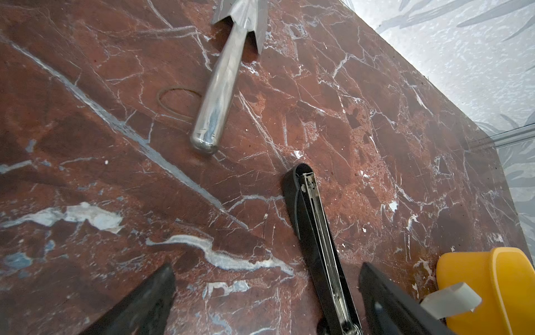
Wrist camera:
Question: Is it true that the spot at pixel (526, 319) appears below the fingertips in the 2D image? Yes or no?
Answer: yes

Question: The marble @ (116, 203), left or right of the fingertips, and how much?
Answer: left: 105 millimetres

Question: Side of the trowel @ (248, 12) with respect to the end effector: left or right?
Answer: left

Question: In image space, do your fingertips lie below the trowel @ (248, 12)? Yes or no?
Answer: yes

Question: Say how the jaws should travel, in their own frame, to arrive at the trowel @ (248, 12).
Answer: left: 17 millimetres, then up: 138 millimetres, then forward: 198 millimetres

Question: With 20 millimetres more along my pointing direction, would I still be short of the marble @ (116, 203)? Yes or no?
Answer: yes

